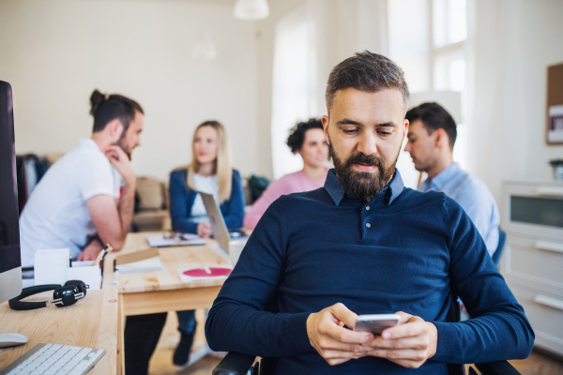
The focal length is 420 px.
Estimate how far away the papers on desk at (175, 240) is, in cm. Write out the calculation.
Opposite edges: (147, 241), (203, 239)
Actual span ≈ 31.0 cm
Apparent span = √((203 − 147)² + (241 − 239)²) = 56 px
Distance from the camera = focal length × actual span ÷ apparent span = 420 × 31.0 ÷ 56 = 232.5 cm
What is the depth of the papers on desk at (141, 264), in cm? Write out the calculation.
Opposite edges: (118, 271), (161, 262)
Actual span ≈ 17.8 cm
Apparent span = √((161 − 118)² + (271 − 262)²) = 44 px
Distance from the camera = focal length × actual span ÷ apparent span = 420 × 17.8 ÷ 44 = 169.9 cm
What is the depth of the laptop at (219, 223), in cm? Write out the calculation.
Opposite edges: (204, 192), (230, 254)
Actual span ≈ 31.8 cm
Apparent span = √((230 − 204)² + (254 − 192)²) = 67 px
Distance from the camera = focal length × actual span ÷ apparent span = 420 × 31.8 ÷ 67 = 199.3 cm
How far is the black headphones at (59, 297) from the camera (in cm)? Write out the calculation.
Opposite edges: (8, 302), (86, 290)
Actual span ≈ 22.8 cm
Apparent span = √((86 − 8)² + (302 − 290)²) = 79 px
Distance from the camera = focal length × actual span ÷ apparent span = 420 × 22.8 ÷ 79 = 121.2 cm
